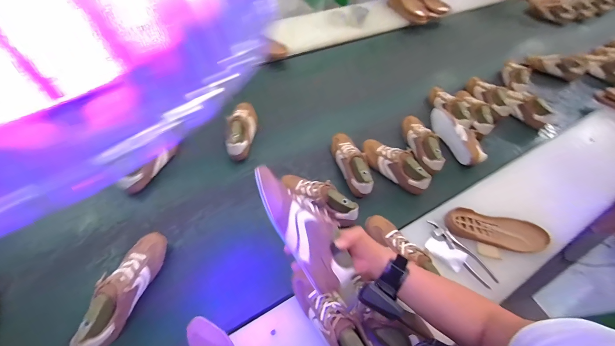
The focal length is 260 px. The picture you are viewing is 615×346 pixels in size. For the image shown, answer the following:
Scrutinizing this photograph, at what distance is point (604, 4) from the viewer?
1.58 m

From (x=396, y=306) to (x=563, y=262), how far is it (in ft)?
2.37

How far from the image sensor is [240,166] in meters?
0.82

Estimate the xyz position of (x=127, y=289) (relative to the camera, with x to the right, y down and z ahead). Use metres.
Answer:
(-0.361, 0.232, 0.529)

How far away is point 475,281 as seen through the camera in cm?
62.4

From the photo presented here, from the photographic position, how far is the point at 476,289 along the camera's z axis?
61.8 cm

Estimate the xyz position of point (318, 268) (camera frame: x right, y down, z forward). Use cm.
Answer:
(1.8, 15.2, 41.9)

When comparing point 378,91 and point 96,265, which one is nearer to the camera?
point 96,265

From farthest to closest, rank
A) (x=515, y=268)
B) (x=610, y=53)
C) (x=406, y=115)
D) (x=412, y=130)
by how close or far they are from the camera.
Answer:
1. (x=610, y=53)
2. (x=406, y=115)
3. (x=412, y=130)
4. (x=515, y=268)

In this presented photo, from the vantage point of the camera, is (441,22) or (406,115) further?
(441,22)

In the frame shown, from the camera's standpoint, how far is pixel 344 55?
1.00 metres

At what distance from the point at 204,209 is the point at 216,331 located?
12.63 inches

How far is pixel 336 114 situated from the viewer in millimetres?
1105

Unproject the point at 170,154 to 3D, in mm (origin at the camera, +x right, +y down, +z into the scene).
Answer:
(-426, -58, 818)

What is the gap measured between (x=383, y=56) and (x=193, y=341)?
3.333 ft

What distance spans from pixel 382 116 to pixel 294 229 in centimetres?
78.6

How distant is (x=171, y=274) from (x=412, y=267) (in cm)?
53.1

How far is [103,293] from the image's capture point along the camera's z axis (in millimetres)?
517

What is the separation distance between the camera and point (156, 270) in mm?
607

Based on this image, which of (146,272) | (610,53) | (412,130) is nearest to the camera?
(146,272)

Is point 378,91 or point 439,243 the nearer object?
point 439,243

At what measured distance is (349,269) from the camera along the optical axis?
0.44 meters

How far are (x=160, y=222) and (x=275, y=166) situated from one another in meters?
0.35
